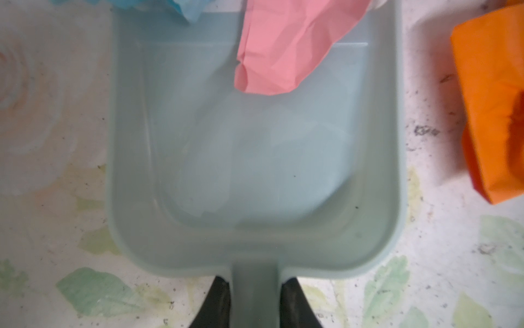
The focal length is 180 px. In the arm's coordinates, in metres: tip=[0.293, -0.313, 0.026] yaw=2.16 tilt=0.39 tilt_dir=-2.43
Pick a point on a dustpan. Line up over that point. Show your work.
Dustpan: pixel (257, 188)
Going straight down, the gripper lands at: (254, 264)
Error right in the picture ~ 0.002 m
Error up in the picture ~ 0.035 m
Picture right, in the arm's axes = (cos(yaw), sin(yaw)) = (cos(2.16), sin(2.16)) = (-0.556, 0.831)
Picture up, in the arm's axes = (-sin(yaw), cos(yaw)) = (-0.831, -0.556)
Move = error right * picture right + error up * picture up = 0.002 * (-0.556, 0.831) + 0.035 * (-0.831, -0.556) = (-0.030, -0.018) m
Goal = tip + move = (0.293, -0.313) + (-0.030, -0.018) = (0.263, -0.331) m
Distance to move = sqrt((-0.030)**2 + (-0.018)**2) = 0.035 m
Already lined up (within 0.02 m)? 0.035 >= 0.02, so no
